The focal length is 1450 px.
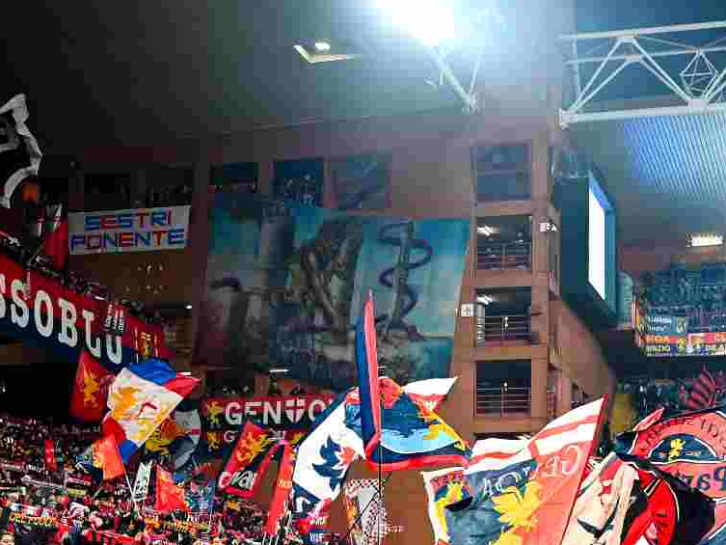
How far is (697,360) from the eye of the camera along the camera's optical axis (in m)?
56.7

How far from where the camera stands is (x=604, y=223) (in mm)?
47898

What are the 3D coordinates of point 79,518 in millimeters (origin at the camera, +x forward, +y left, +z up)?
(22268, 4392, -3813)

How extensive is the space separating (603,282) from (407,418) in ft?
77.1

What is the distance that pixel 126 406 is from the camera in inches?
1069

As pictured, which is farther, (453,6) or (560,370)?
(560,370)

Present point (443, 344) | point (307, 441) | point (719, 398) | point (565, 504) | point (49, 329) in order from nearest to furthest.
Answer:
1. point (565, 504)
2. point (307, 441)
3. point (49, 329)
4. point (443, 344)
5. point (719, 398)

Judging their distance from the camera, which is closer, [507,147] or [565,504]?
[565,504]

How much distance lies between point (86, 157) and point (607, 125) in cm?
1624

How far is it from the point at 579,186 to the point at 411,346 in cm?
725

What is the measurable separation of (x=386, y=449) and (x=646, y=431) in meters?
5.26

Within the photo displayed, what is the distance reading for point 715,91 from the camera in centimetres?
3609

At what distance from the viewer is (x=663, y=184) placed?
4970cm

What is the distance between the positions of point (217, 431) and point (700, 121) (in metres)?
16.6

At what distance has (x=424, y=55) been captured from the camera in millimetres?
38129

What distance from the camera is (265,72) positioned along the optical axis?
40.4 metres

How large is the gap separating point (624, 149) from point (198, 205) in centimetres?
1331

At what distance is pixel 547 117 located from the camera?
42036 millimetres

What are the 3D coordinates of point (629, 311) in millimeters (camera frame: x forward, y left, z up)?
(51751, -9332, -1364)

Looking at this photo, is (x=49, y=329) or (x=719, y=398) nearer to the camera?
(x=49, y=329)

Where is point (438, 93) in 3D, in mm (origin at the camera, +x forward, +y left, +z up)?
(41841, -2132, 5106)

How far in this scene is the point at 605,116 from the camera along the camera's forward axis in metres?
38.9

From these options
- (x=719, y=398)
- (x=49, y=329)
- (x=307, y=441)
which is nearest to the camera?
(x=307, y=441)
